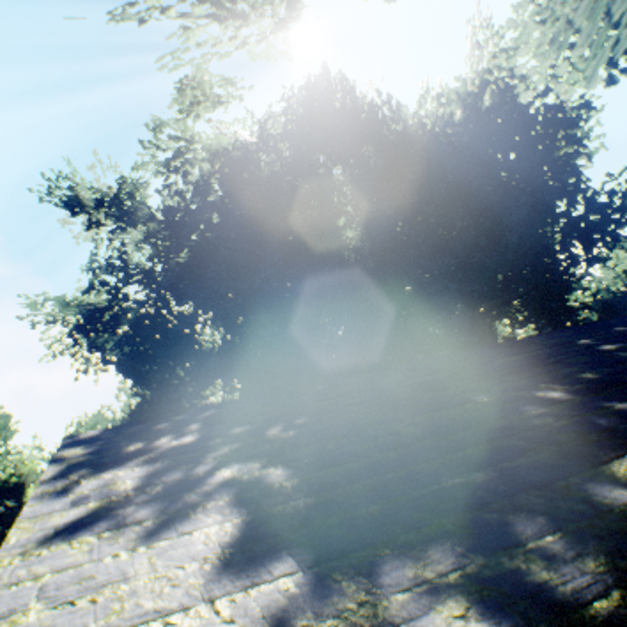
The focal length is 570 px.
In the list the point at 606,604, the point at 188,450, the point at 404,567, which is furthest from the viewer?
the point at 188,450

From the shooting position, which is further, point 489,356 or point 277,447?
point 489,356

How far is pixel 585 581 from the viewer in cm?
154

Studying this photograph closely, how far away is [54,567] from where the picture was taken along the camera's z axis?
95.7 inches

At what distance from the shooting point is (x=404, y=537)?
2047 mm

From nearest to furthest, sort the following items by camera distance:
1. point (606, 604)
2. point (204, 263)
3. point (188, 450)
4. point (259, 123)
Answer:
1. point (606, 604)
2. point (188, 450)
3. point (259, 123)
4. point (204, 263)

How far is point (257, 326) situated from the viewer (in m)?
22.1

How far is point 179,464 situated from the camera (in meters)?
3.97

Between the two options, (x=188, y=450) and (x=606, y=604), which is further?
(x=188, y=450)

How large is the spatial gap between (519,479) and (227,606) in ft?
4.22

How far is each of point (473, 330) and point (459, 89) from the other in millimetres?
10505

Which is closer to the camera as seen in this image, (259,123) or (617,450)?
(617,450)

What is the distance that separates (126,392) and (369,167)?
50.2 ft

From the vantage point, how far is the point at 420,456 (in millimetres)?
3056

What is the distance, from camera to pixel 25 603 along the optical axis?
2.13 metres

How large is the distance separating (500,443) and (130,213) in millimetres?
22166

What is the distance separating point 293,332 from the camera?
23.7 metres

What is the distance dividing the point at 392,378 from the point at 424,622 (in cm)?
514

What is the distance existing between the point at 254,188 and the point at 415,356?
391 inches

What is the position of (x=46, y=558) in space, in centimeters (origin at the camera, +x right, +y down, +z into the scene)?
(-112, 102, 256)

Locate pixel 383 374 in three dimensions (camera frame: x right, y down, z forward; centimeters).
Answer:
(88, 73, 711)

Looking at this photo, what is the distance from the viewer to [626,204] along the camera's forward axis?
19.6 metres

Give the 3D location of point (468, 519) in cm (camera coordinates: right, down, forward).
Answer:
(56, 73, 209)
